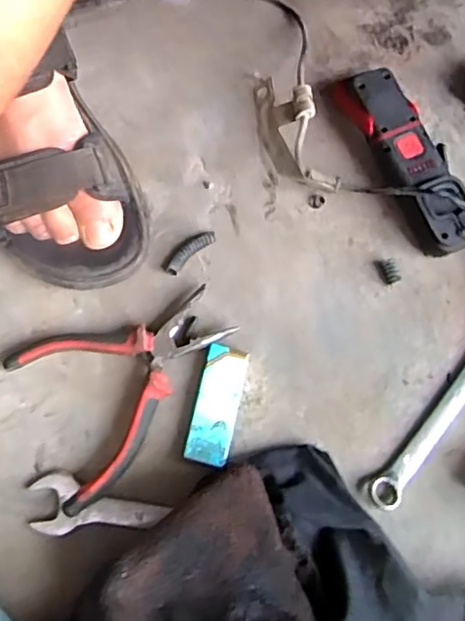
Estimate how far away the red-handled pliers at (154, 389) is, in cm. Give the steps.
Opposite edges: (3, 367), (205, 284)
Actual span parallel to the image plane ≈ 14.5 cm
Span in pixels = √((205 - 3)² + (367 - 284)²) = 218 px
Focal length ≈ 590 px
Depth = focal length · actual span / span in pixels = 590 · 14.5 / 218 = 39.2 cm
